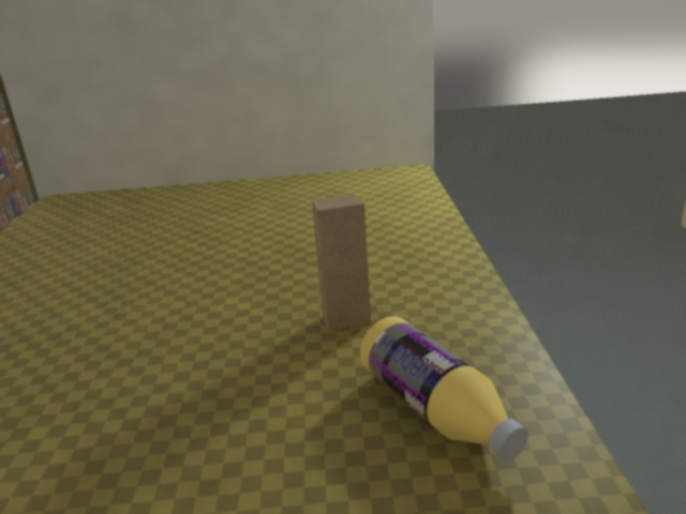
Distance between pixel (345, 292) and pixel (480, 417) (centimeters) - 24.1 centimetres
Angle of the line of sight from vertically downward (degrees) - 64 degrees
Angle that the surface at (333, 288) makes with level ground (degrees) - 90 degrees
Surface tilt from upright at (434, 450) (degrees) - 90 degrees
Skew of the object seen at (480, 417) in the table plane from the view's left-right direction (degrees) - 58 degrees
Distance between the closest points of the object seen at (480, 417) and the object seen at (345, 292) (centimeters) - 8.4 centimetres
